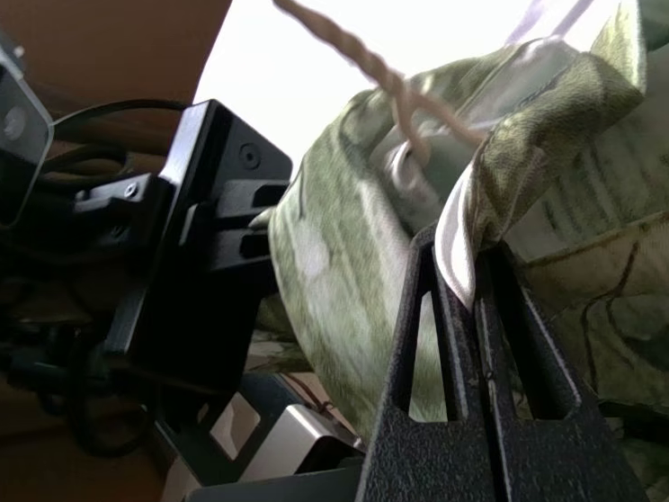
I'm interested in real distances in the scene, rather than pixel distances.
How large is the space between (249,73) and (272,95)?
0.052 metres

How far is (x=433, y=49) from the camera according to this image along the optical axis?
536 mm

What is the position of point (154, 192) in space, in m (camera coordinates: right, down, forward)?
(-0.067, -0.022, 0.231)

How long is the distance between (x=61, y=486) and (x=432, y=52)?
65.52 inches

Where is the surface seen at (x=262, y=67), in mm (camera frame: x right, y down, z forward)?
(-82, -214, 699)

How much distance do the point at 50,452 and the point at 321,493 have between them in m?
1.613

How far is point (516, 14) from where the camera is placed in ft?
1.573

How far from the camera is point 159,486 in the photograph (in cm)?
177.7

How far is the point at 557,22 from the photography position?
455 mm

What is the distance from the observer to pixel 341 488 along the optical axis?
451mm

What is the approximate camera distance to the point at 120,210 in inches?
9.08

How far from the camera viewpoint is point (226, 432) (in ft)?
2.234

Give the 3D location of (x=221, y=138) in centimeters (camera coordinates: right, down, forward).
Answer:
(-4.6, -4.6, 24.9)

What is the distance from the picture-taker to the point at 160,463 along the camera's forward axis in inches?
71.22

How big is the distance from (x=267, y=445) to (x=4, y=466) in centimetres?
140.0

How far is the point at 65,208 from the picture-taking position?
0.242 m

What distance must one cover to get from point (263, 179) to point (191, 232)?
5.0 centimetres

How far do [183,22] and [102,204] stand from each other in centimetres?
137.8
